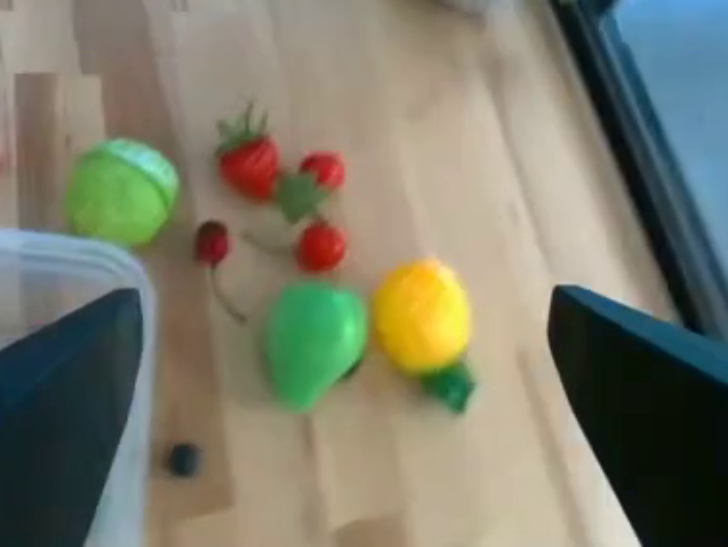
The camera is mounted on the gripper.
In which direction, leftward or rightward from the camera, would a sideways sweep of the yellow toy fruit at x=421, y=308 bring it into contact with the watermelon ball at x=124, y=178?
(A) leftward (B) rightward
(A) leftward

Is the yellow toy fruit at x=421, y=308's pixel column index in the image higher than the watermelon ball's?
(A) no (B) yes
(B) yes

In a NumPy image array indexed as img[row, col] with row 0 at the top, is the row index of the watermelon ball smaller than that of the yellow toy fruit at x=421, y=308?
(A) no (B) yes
(B) yes

